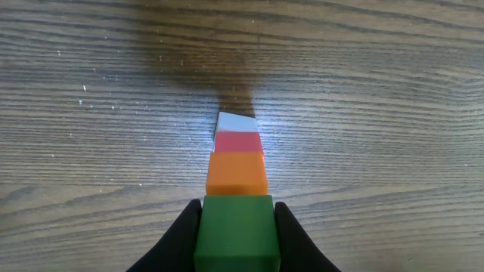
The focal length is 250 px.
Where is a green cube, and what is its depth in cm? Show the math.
Position in the image: (237, 245)
Edges: (198, 233), (276, 233)
Span in the image = 276 − 198 = 78 px
True span ≈ 2.4 cm
Depth = focal length × true span ÷ span in the image = 250 × 2.4 ÷ 78 = 7.7 cm
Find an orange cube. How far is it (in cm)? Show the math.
Position in the image: (236, 177)
Edges: (208, 173), (265, 173)
Span in the image = 265 − 208 = 57 px
True span ≈ 2.5 cm
Depth = focal length × true span ÷ span in the image = 250 × 2.5 ÷ 57 = 11.0 cm
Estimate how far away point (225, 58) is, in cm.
15.2
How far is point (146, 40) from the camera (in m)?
0.146
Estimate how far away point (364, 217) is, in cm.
22.1
